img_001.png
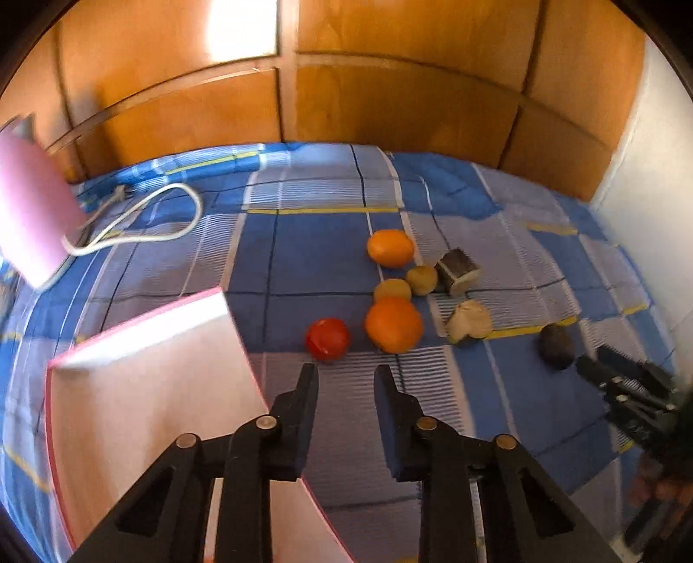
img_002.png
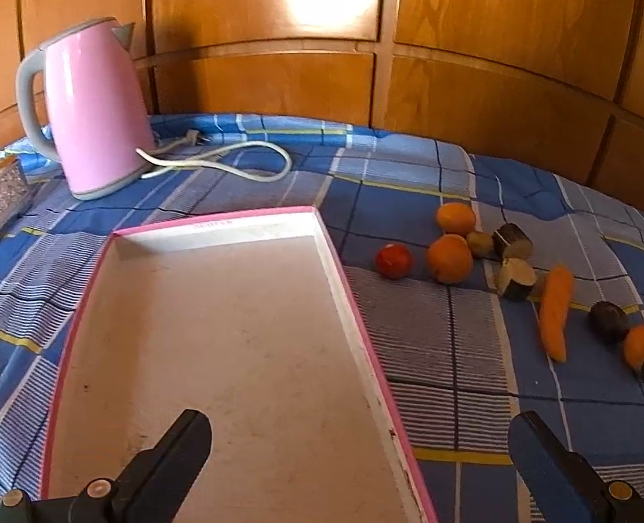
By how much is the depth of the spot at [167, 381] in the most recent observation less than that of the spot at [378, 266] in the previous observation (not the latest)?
3.4 cm
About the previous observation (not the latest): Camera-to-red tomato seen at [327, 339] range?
16.7 cm
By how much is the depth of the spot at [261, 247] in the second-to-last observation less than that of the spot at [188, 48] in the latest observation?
24.8 cm
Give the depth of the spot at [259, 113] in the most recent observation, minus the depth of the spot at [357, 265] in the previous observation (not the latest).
30.3 cm
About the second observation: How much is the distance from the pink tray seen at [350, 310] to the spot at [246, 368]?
7.4 cm
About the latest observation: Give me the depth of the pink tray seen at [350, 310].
21.8 cm
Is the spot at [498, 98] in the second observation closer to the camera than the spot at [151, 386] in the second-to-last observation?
No
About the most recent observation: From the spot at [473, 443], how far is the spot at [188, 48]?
63.2 cm
